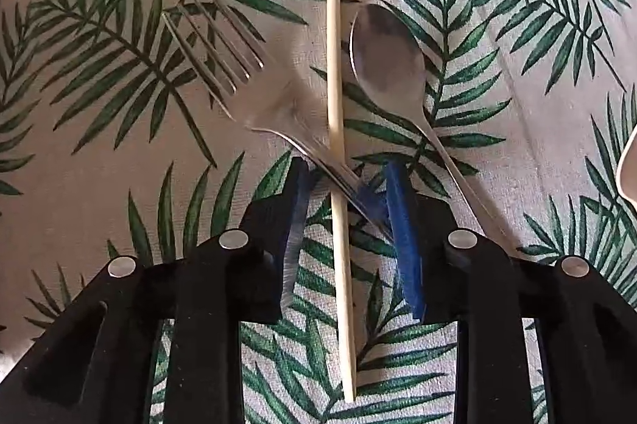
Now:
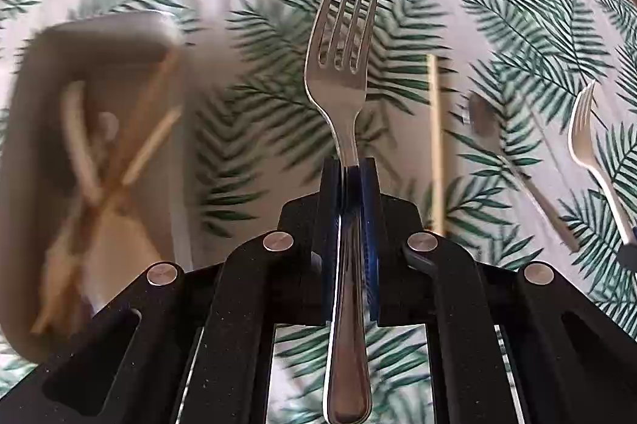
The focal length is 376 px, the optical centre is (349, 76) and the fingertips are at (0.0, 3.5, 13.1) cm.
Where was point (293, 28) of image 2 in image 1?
out of view
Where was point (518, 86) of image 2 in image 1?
[479, 0]
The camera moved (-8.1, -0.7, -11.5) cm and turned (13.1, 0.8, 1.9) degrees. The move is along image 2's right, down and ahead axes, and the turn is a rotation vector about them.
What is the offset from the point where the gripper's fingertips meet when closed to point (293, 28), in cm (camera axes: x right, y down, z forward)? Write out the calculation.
Same point in image 1: out of view, so can't triangulate
Depth ≈ 28.8 cm
Right of the camera = (x − centre x) × depth / focal length = (293 − 349) × 28.8 / 376 = -4.3 cm
Down from the camera = (y − centre y) × depth / focal length = (28 − 76) × 28.8 / 376 = -3.7 cm
Offset = (right, down, depth) − fingertips = (-4.3, -3.7, 28.8) − (0.0, 3.5, 13.1) = (-4.3, -7.2, 15.7) cm
Between the fingers? no
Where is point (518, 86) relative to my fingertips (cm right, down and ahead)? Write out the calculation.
Same point in image 1: (479, 0)
Lens distortion: too large to triangulate
Depth ≈ 28.9 cm
Right of the camera ≈ 14.0 cm
Down from the camera ≈ 0.8 cm
Offset = (right, down, depth) − fingertips = (14.0, 0.8, 28.9) − (0.0, 3.5, 13.1) = (14.0, -2.7, 15.8) cm
Between the fingers? no
